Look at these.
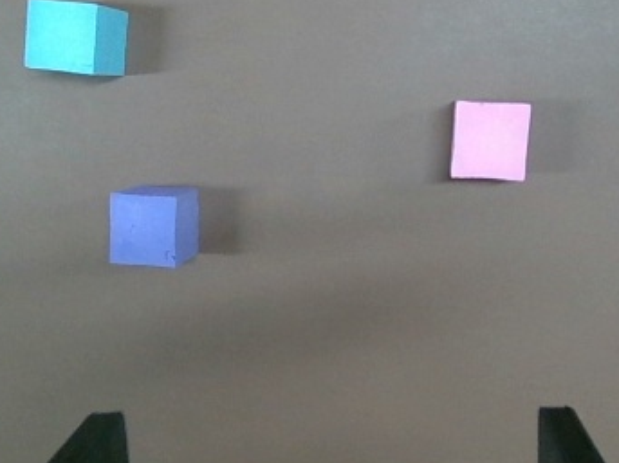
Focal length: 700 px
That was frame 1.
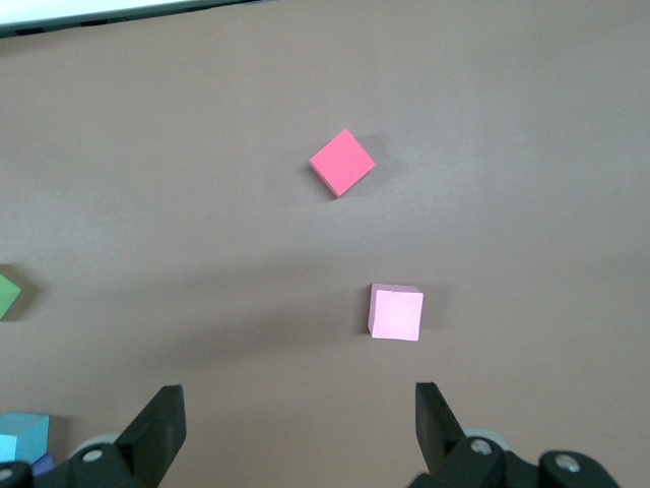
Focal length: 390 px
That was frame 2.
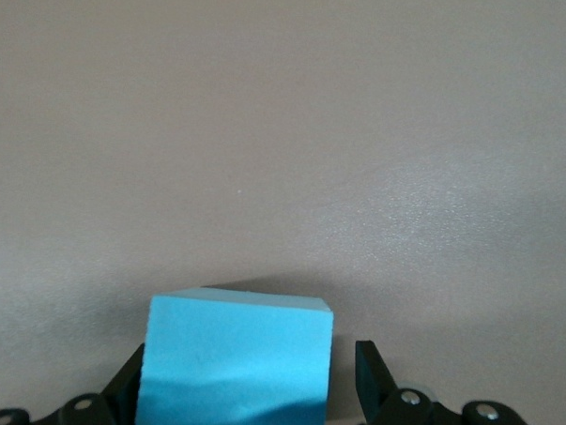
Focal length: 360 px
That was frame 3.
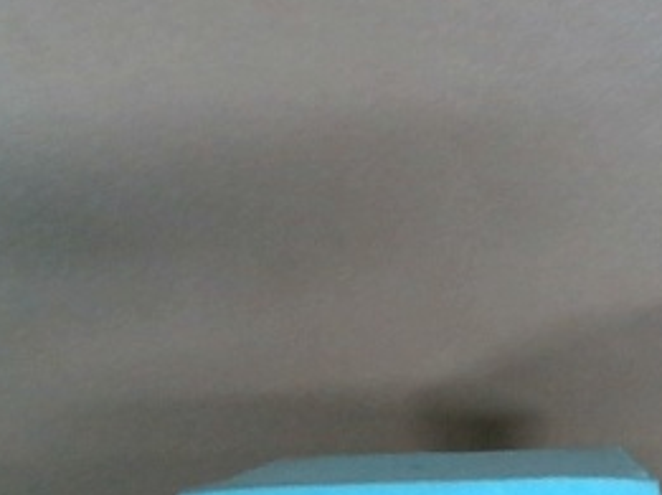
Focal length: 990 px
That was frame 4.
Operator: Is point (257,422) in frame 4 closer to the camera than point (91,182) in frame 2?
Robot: Yes
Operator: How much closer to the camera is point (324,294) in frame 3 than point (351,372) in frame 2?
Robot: 15.3 inches
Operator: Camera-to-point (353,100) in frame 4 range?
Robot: Around 8.2 inches
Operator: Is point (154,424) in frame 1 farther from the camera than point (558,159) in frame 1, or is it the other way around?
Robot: Point (154,424) in frame 1
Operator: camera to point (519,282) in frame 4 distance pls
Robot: Around 8.2 inches
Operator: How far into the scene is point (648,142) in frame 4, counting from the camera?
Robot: Around 7.8 inches
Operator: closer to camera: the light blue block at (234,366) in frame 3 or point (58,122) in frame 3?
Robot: The light blue block at (234,366) in frame 3
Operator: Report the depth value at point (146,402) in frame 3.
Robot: Around 4.4 inches
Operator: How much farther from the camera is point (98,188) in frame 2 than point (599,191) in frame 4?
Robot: 14.0 inches
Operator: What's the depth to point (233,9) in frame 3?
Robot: Around 8.0 inches
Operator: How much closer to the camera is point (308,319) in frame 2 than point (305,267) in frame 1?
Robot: 3.7 inches
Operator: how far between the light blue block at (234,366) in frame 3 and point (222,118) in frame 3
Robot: Around 5.1 inches
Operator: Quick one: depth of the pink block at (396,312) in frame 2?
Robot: Around 19.7 inches
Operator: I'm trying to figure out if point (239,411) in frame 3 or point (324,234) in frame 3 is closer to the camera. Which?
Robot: Point (239,411) in frame 3
